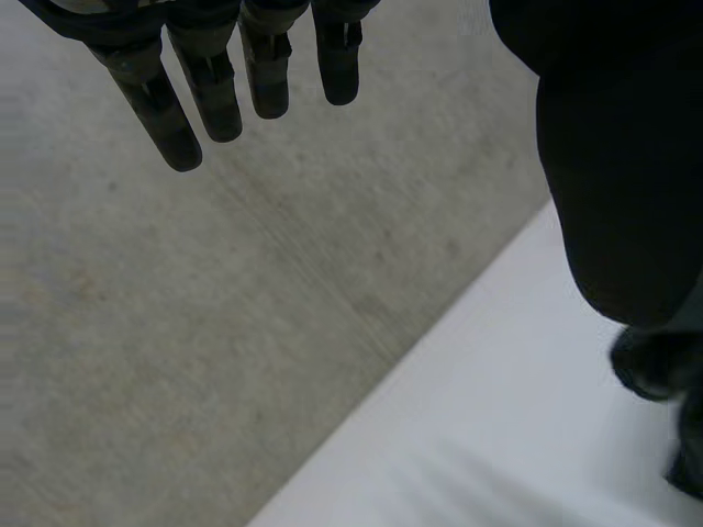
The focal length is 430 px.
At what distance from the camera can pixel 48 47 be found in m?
0.601

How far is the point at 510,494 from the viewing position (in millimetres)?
322

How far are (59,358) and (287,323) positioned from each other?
30.8cm

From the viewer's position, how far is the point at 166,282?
618 mm

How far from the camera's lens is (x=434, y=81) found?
77.0 centimetres

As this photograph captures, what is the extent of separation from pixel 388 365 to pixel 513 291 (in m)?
0.230

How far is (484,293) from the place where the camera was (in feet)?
2.223

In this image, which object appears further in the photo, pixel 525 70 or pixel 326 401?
pixel 525 70

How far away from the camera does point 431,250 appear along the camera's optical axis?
0.739 metres

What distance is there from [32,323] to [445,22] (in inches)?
32.46

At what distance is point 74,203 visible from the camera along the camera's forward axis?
59.3cm

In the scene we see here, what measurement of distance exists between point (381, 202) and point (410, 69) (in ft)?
0.820

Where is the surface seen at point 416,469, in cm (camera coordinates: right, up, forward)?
(6.4, -20.3, 43.1)

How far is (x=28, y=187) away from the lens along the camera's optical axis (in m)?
0.579

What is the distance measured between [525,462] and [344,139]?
1.788 feet

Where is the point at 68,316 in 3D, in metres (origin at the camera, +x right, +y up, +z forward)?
(-0.385, -0.067, 0.580)

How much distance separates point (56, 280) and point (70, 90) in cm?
26.9

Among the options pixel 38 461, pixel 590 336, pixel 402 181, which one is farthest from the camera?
pixel 402 181

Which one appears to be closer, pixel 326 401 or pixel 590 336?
pixel 590 336

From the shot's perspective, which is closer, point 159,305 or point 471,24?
point 159,305

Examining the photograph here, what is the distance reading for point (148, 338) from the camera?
605 millimetres

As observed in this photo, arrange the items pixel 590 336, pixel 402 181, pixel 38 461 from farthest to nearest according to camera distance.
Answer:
1. pixel 402 181
2. pixel 38 461
3. pixel 590 336

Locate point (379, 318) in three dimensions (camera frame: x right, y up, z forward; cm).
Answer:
(4.4, -8.4, 70.3)
